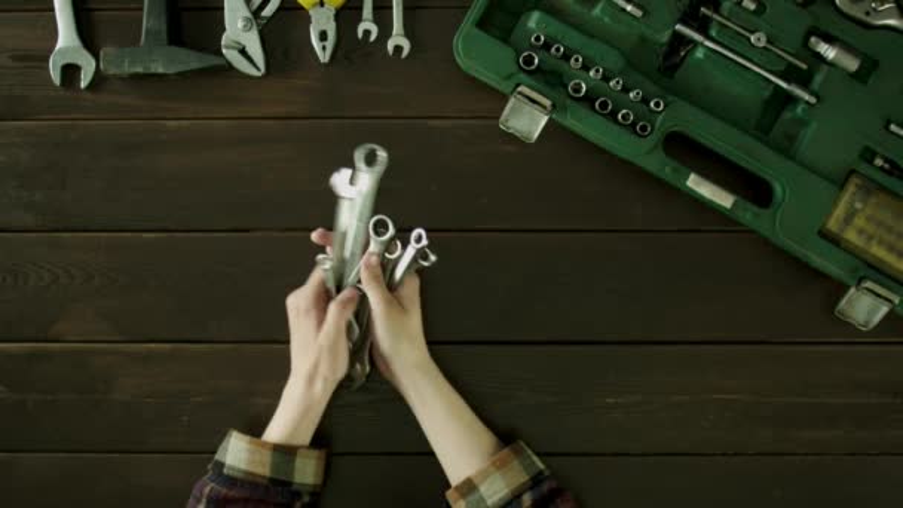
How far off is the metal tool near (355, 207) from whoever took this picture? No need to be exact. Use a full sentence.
The metal tool near (355, 207) appears at a camera distance of 95 centimetres.
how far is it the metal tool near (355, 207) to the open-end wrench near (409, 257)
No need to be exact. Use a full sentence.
distance from the metal tool near (355, 207) to the open-end wrench near (409, 257) is roughly 7 centimetres
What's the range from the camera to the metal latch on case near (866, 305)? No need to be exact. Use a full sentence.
The distance from the camera to the metal latch on case near (866, 305) comes out to 108 centimetres.
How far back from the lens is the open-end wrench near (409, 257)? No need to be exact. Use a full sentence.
The camera sees the open-end wrench near (409, 257) at a depth of 99 centimetres.
